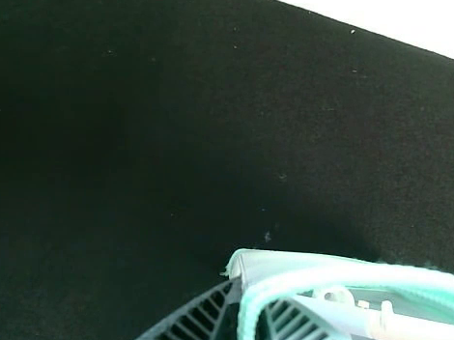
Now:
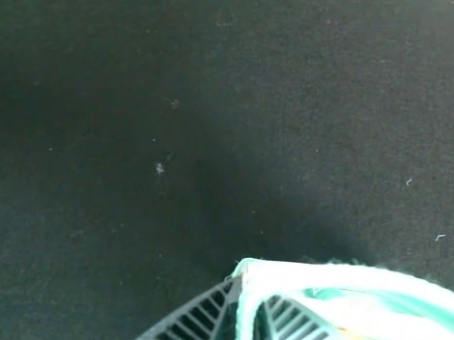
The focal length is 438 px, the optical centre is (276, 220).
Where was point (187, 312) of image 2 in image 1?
on the gripper
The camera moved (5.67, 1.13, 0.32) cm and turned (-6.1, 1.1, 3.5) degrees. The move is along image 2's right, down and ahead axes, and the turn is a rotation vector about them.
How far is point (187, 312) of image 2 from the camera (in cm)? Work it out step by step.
Same point in image 1: it moves with the camera, so can't triangulate
Depth by eye ≈ 11.8 cm
